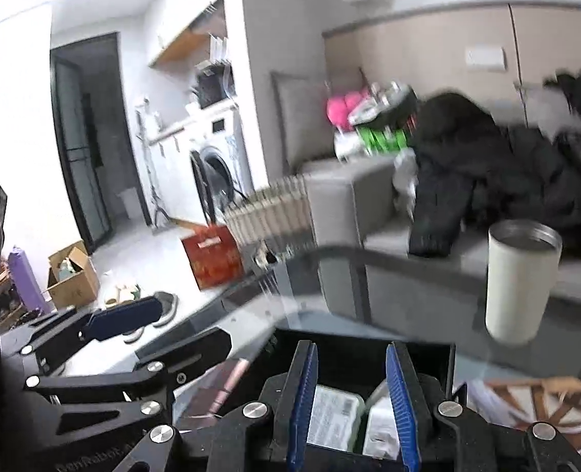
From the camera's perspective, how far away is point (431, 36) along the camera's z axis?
1138 mm

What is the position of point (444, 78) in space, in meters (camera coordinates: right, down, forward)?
(0.651, -0.743, 1.177)

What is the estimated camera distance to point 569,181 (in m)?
0.515

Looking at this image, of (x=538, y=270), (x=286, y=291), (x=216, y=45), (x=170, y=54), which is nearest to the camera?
(x=538, y=270)

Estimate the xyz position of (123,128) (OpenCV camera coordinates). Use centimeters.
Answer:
(-177.2, -114.2, 280.7)

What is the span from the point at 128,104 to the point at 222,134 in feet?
6.072

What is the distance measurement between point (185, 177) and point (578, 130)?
2.454 m

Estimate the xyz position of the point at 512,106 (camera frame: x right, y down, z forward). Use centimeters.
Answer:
(86.7, -57.7, 97.9)

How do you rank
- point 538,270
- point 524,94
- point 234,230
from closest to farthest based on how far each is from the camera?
point 538,270 < point 524,94 < point 234,230

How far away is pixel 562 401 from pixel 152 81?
3.558 m

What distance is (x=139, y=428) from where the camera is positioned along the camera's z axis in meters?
0.079

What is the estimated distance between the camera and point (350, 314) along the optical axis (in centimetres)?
44.7

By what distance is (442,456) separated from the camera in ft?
0.170

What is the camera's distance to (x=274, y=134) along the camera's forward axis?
149.9 centimetres

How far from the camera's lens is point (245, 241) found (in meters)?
1.301

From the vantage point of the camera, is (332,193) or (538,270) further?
(332,193)

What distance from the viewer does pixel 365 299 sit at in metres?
0.474

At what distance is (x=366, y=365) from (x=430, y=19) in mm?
1519

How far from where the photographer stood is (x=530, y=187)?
635 millimetres

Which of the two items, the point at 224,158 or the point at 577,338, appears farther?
the point at 224,158

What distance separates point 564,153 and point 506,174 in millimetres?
190

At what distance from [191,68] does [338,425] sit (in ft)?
10.987

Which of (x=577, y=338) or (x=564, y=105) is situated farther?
(x=564, y=105)
